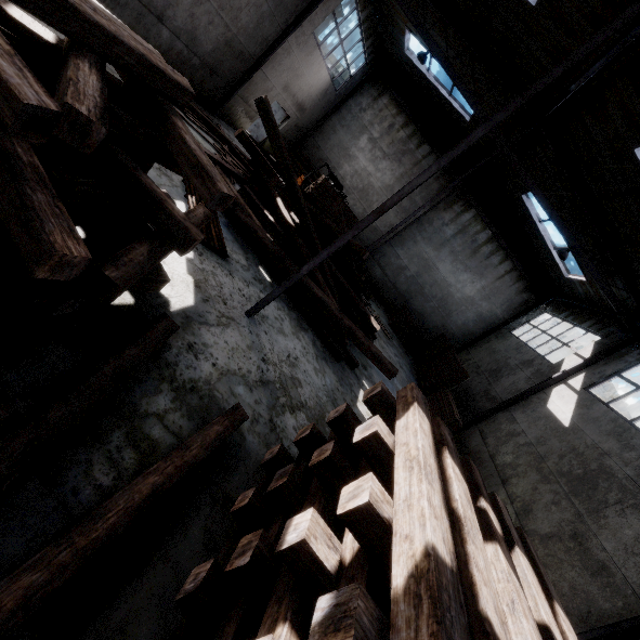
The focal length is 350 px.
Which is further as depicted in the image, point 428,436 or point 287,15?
point 287,15

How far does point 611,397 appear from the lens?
35900mm

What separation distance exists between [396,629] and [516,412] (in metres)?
13.5

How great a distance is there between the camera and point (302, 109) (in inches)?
703

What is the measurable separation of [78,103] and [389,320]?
59.6 feet

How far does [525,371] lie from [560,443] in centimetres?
495

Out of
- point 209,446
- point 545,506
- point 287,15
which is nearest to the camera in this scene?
point 209,446

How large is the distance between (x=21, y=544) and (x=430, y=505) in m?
2.39

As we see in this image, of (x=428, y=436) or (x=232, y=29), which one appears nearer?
(x=428, y=436)

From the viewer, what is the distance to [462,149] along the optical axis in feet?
15.7

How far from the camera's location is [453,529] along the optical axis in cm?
227

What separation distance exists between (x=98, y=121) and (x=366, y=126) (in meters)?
20.6

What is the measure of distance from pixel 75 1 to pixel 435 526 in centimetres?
420

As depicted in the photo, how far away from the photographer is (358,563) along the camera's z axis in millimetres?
1975

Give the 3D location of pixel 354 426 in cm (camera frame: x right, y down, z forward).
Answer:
(34, 106, 349)

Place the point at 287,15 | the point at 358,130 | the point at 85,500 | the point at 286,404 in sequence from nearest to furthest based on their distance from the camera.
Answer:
1. the point at 85,500
2. the point at 286,404
3. the point at 287,15
4. the point at 358,130

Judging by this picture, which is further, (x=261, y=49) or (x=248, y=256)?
(x=261, y=49)

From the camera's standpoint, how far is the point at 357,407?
7780 mm

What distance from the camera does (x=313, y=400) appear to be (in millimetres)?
6211

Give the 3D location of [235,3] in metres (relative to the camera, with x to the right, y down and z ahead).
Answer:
(-2.51, -9.35, 10.11)

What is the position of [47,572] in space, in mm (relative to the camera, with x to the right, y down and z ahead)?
(-1471, 1356, 1850)

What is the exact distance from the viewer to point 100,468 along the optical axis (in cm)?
262

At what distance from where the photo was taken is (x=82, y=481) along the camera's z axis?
8.11 feet
